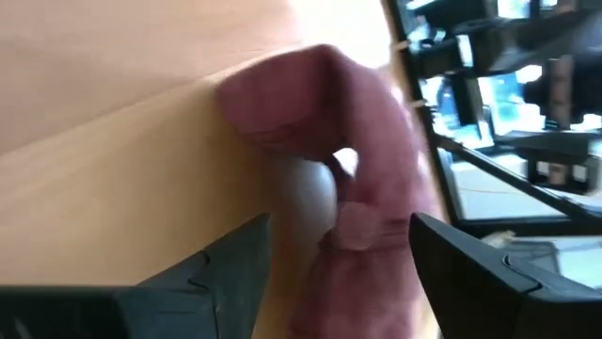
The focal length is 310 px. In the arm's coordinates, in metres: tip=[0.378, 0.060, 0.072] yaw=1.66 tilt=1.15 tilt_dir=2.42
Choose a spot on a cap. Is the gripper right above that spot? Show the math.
Cap: pixel (376, 169)
Where the gripper would land: (200, 238)
Error right in the picture ≈ 0.033 m
Error up in the picture ≈ 0.029 m
Picture right, in the arm's axes = (cos(yaw), sin(yaw)) = (cos(1.66), sin(1.66)) = (-0.089, 0.996)
Picture up, in the arm's axes = (-sin(yaw), cos(yaw)) = (-0.996, -0.089)
Move = error right × picture right + error up × picture up = 0.033 × (-0.089, 0.996) + 0.029 × (-0.996, -0.089) = (-0.032, 0.030) m
Target = tip + move = (0.378, 0.060) + (-0.032, 0.030) = (0.346, 0.090) m
Distance to move = √((-0.032)² + 0.030²) = 0.044 m
Lined up (within 0.02 m)? 0.044 ≥ 0.02, so no
